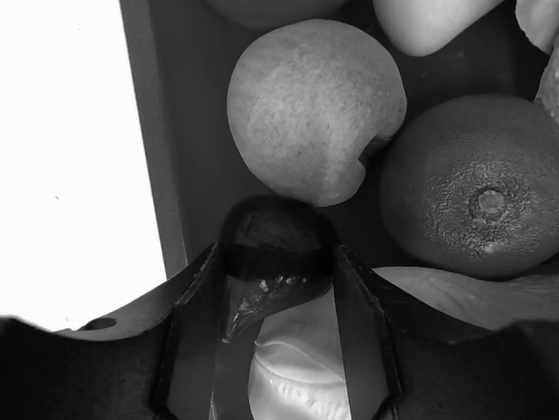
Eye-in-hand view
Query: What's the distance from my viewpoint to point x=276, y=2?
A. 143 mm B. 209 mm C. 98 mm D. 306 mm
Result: A.
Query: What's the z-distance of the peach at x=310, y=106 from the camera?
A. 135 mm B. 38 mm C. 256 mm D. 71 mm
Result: A.
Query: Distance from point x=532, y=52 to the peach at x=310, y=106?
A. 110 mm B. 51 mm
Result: A.
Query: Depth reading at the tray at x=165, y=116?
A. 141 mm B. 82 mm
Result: A.
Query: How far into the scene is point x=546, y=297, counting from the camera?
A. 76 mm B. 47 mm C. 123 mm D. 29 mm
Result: C.
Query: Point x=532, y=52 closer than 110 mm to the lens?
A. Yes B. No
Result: B.
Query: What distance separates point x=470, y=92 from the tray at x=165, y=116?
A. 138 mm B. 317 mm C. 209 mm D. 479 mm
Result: A.
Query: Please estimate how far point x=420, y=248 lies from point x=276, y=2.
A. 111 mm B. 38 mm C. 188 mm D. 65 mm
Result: A.
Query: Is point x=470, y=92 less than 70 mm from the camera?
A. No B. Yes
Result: A.
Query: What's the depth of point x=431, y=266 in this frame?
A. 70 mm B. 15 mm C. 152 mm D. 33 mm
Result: C.
